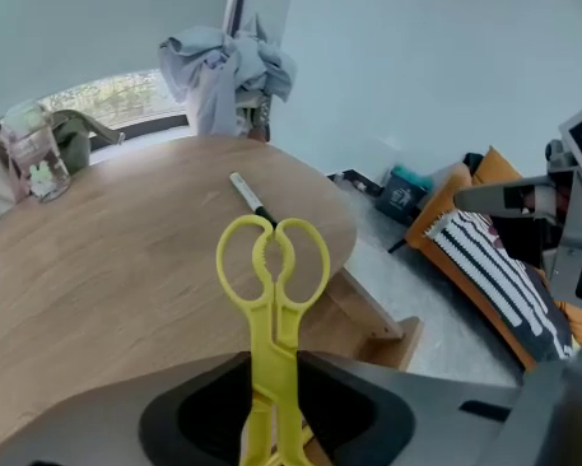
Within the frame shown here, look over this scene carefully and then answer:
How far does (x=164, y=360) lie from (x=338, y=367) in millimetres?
142

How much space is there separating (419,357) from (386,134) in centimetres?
134.7

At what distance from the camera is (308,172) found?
41.0cm

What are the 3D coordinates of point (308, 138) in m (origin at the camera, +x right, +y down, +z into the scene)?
(0.090, -0.460, 0.902)

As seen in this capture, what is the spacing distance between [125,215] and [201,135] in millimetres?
341

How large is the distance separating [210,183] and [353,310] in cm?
31.7

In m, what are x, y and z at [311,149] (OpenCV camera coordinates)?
(0.109, -0.434, 0.979)

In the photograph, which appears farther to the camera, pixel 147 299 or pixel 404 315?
pixel 404 315

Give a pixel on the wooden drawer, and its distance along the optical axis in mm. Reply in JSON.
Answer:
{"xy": [381, 325], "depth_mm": 265}

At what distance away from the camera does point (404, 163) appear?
4.123ft

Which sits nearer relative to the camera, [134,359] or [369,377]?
[369,377]

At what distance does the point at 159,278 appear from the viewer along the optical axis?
6.66 inches

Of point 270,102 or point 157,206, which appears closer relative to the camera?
point 157,206

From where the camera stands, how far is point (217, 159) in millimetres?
373

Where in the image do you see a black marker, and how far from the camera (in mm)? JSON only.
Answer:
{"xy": [250, 196], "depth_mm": 279}

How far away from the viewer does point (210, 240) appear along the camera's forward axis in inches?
8.72

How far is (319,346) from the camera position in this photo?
261mm

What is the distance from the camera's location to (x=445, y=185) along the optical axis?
689 mm

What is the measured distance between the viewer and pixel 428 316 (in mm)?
771
